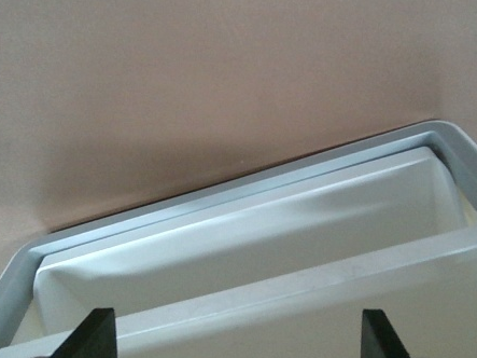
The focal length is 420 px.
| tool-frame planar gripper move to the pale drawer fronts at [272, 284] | right: 0.5 inches / up: 0.4 inches |
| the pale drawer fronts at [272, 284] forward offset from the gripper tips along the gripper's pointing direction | 1.2 inches |
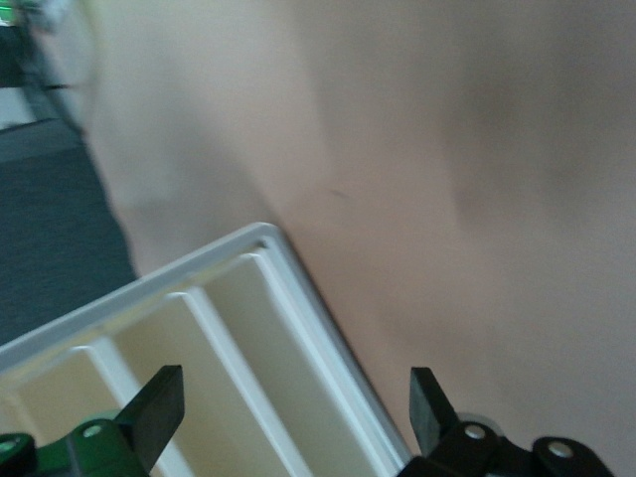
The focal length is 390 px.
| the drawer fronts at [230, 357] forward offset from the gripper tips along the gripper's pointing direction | 4.4 inches |
